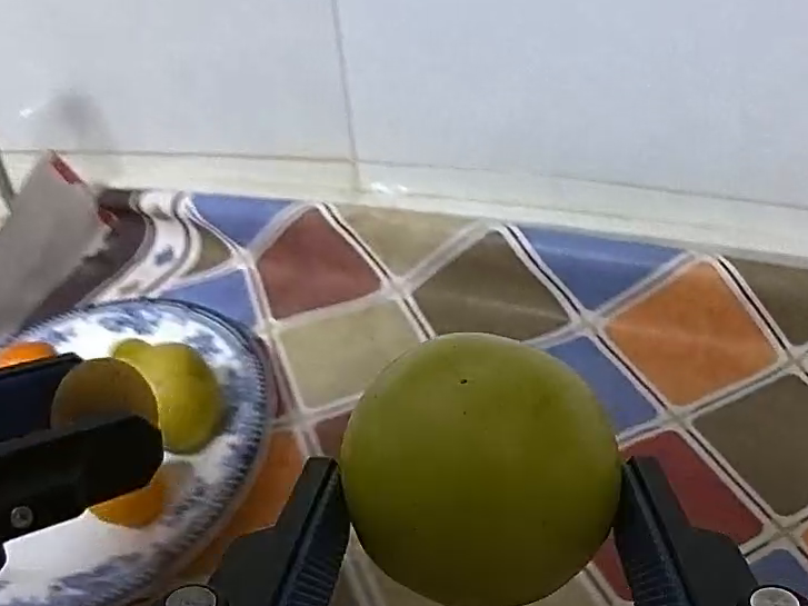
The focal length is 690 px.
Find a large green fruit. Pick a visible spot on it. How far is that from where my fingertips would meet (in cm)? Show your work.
Where the fingertips would meet: at (486, 476), depth ≈ 12.9 cm
Large green fruit: at (484, 470), depth ≈ 9.7 cm
Forward = object depth - fingertip depth = 9.7 - 12.9 = -3.2 cm
Right of the fingertips ≈ -0.1 cm
Down from the fingertips ≈ -1.0 cm
Distance = sqrt(forward^2 + right^2 + down^2) = sqrt((-3.2)^2 + (-0.1)^2 + (-1.0)^2) = 3.4 cm
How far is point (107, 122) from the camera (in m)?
0.44
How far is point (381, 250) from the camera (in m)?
0.39
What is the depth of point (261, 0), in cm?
35.3
